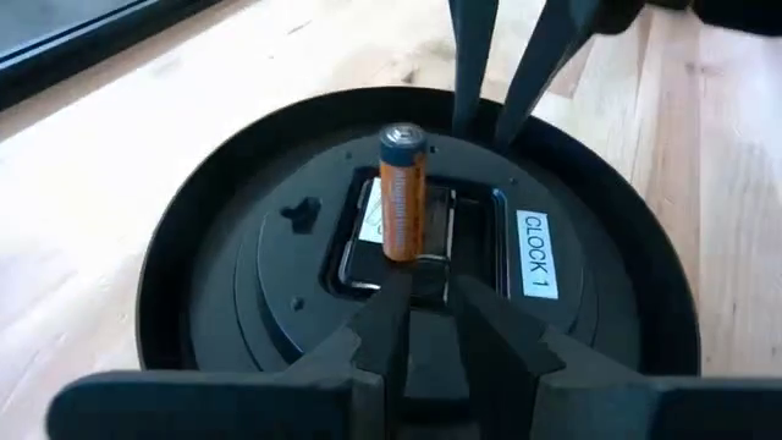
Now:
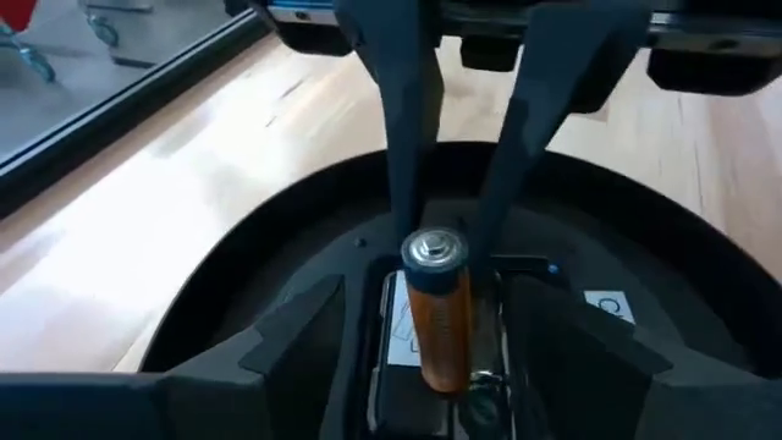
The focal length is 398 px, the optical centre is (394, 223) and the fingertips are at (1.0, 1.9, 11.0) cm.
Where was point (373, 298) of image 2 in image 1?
[353, 195]
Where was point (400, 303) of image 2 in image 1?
[373, 201]
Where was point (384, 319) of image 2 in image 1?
[360, 210]
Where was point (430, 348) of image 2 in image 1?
[389, 218]
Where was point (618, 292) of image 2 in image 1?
[543, 214]
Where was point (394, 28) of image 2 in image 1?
out of view
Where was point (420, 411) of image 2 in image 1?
[378, 272]
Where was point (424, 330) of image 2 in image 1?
[386, 199]
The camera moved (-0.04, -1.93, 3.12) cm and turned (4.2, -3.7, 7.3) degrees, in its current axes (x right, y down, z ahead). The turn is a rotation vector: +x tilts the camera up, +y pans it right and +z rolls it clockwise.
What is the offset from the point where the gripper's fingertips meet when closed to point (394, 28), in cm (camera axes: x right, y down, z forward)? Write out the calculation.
Same point in image 1: out of view, so can't triangulate
Depth by eye ~ 11.8 cm
Right of the camera = (x - centre x) * depth / focal length = (394 - 394) * 11.8 / 398 = 0.0 cm
Down from the camera = (y - centre y) * depth / focal length = (28 - 223) * 11.8 / 398 = -5.8 cm
From the fingertips = (right, down, depth) - fingertips = (0.0, -5.8, 11.8) - (1.0, 1.9, 11.0) = (-1.0, -7.7, 0.8) cm
Between the fingers? no
